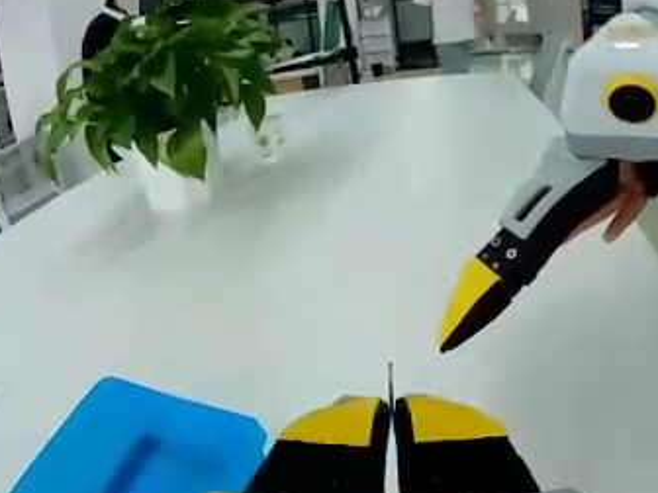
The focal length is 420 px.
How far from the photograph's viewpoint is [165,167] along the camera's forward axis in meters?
0.575

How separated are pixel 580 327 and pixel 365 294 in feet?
0.573

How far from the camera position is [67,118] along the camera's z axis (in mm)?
473

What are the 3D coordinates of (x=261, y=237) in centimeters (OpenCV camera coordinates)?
(-7.9, -1.0, 47.7)

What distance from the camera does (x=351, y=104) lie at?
1.176 metres

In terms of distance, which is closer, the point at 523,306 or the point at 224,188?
the point at 523,306

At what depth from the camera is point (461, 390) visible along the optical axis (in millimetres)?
234

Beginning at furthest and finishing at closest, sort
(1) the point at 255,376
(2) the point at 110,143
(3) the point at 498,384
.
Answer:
(2) the point at 110,143
(1) the point at 255,376
(3) the point at 498,384

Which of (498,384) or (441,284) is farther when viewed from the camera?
(441,284)

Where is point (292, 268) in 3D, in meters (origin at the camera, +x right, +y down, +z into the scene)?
(-0.036, 0.022, 0.403)

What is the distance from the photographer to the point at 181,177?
0.587 m

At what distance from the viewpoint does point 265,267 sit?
1.367 feet

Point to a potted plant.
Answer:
[155, 92]

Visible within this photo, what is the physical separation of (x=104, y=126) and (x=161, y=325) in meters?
0.286

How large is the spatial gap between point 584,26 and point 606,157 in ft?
20.351

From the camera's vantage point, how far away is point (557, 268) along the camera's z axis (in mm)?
313

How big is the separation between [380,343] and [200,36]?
0.446 meters

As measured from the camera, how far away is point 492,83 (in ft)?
3.951
